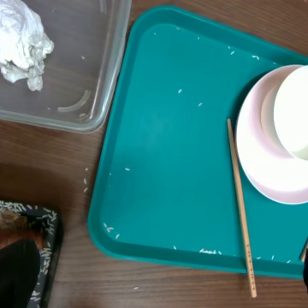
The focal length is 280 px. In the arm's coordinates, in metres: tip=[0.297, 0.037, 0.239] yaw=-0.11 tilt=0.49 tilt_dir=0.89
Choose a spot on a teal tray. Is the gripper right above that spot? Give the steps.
Teal tray: pixel (172, 128)
Where the gripper would land: (115, 172)
Error right in the picture: about 0.070 m
Error up in the picture: about 0.053 m
Picture right, in the arm's axes = (cos(yaw), sin(yaw)) = (cos(-0.11), sin(-0.11)) = (0.994, -0.110)
Picture up, in the arm's axes = (-sin(yaw), cos(yaw)) = (0.110, 0.994)
Move = error right * picture right + error up * picture up = 0.070 * (0.994, -0.110) + 0.053 * (0.110, 0.994) = (0.075, 0.045) m
Goal = tip + move = (0.297, 0.037) + (0.075, 0.045) = (0.372, 0.082) m
Distance to move = sqrt(0.075^2 + 0.045^2) = 0.087 m
Lined up (within 0.02 m)? 0.087 >= 0.02, so no
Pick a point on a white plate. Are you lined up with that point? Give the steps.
White plate: pixel (274, 171)
Where the gripper would land: (115, 172)
Error right in the picture: about 0.215 m
Error up in the picture: about -0.003 m
Picture right, in the arm's axes = (cos(yaw), sin(yaw)) = (cos(-0.11), sin(-0.11)) = (0.994, -0.110)
Picture up, in the arm's axes = (-sin(yaw), cos(yaw)) = (0.110, 0.994)
Move = error right * picture right + error up * picture up = 0.215 * (0.994, -0.110) + (-0.003) * (0.110, 0.994) = (0.213, -0.027) m
Goal = tip + move = (0.297, 0.037) + (0.213, -0.027) = (0.510, 0.010) m
Distance to move = sqrt(0.213^2 + (-0.027)^2) = 0.215 m
Lined up (within 0.02 m)? 0.215 >= 0.02, so no
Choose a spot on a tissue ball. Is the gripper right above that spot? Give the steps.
Tissue ball: pixel (13, 38)
Where the gripper would land: (115, 172)
Error right in the picture: about -0.096 m
Error up in the picture: about 0.130 m
Picture right, in the arm's axes = (cos(yaw), sin(yaw)) = (cos(-0.11), sin(-0.11)) = (0.994, -0.110)
Picture up, in the arm's axes = (-sin(yaw), cos(yaw)) = (0.110, 0.994)
Move = error right * picture right + error up * picture up = -0.096 * (0.994, -0.110) + 0.130 * (0.110, 0.994) = (-0.081, 0.140) m
Goal = tip + move = (0.297, 0.037) + (-0.081, 0.140) = (0.216, 0.177) m
Distance to move = sqrt((-0.081)^2 + 0.140^2) = 0.162 m
Lined up (within 0.02 m)? 0.162 >= 0.02, so no
